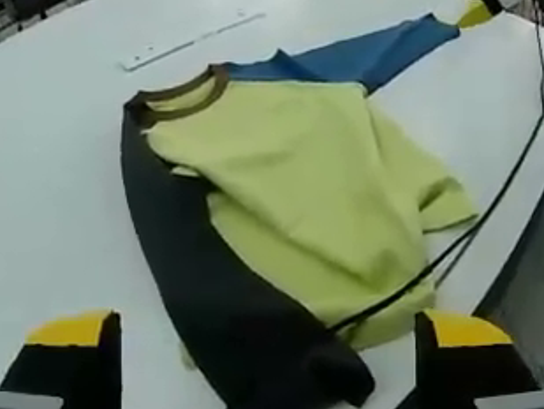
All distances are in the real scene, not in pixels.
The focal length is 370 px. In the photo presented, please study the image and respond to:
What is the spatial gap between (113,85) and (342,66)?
0.351 m

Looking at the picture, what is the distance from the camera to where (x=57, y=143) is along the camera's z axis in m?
0.438

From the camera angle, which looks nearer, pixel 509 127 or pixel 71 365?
pixel 71 365

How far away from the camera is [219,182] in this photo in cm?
33.8

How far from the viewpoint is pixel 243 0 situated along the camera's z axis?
0.719 m

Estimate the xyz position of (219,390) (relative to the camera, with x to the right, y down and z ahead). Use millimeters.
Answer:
(-34, 126, 227)

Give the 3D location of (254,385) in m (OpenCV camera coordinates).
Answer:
(-0.011, 0.119, 0.224)

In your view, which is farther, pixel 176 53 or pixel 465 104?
pixel 176 53

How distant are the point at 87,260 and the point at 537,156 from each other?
0.497 m

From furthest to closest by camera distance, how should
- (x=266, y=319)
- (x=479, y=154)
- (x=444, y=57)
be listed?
(x=444, y=57) → (x=479, y=154) → (x=266, y=319)

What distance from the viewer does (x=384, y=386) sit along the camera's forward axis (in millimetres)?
230

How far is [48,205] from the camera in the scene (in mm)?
364

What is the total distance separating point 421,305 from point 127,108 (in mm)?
387

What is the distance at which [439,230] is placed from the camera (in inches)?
12.17

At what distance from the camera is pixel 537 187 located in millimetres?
326

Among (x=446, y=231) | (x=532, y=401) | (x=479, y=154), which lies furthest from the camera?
(x=479, y=154)

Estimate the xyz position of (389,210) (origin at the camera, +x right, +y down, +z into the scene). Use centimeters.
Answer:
(9.7, 0.7, 29.7)

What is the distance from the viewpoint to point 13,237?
336mm

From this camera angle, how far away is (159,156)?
1.218 ft

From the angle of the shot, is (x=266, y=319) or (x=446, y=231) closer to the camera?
(x=266, y=319)

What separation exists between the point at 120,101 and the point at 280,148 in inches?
10.53

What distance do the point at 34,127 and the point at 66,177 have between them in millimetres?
160

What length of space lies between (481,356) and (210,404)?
0.663 feet
